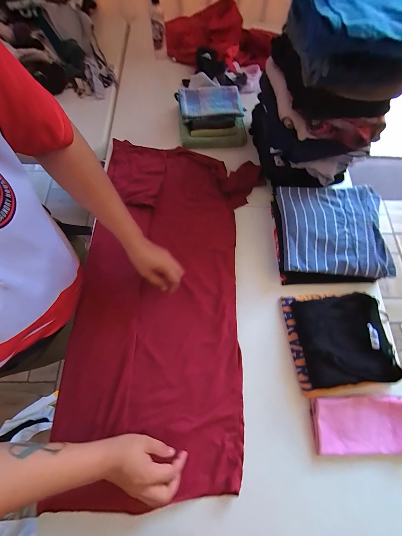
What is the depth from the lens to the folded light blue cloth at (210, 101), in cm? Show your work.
Edge pixels: (179, 105), (240, 99)
Actual size parallel to the image plane ≈ 18.6 cm
Size in pixels = √((240 - 179)² + (105 - 99)²) = 61 px
Focal length ≈ 200 px
Depth = focal length · actual size / size in pixels = 200 · 18.6 / 61 = 61.0 cm
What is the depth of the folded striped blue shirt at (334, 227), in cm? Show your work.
Edge pixels: (280, 258), (392, 258)
Actual size parallel to the image plane ≈ 28.1 cm
Size in pixels = 392 - 280 = 112 px
Depth = focal length · actual size / size in pixels = 200 · 28.1 / 112 = 50.2 cm
